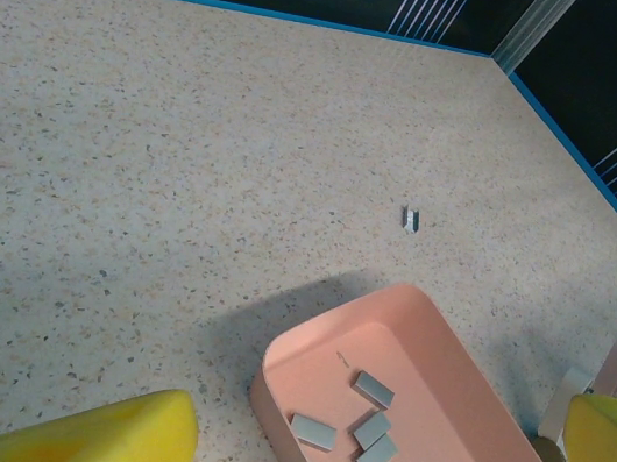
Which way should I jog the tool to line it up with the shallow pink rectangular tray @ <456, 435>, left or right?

The answer is right.

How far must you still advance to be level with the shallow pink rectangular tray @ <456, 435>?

About 5.8 inches.

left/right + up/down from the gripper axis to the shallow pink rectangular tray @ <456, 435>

It's 2.1 inches to the right and 6.9 inches down.

